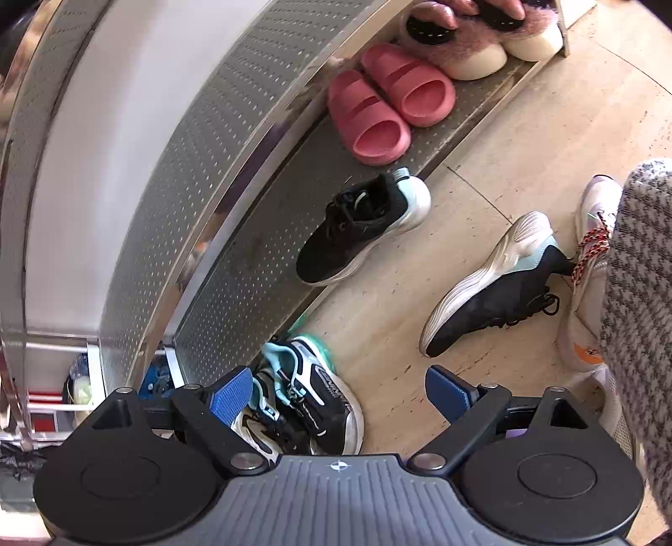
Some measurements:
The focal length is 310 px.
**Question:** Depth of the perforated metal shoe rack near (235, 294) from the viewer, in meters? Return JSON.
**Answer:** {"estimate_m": 0.678}

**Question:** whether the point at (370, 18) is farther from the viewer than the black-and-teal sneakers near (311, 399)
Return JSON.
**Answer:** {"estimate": false}

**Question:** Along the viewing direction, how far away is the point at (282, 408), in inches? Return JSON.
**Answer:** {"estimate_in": 21.5}

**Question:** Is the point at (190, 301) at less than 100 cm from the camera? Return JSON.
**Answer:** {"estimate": true}

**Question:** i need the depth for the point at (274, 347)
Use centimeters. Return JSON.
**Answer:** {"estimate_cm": 54.2}

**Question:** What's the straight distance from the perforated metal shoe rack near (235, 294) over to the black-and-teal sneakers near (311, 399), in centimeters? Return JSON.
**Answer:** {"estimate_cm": 30.7}

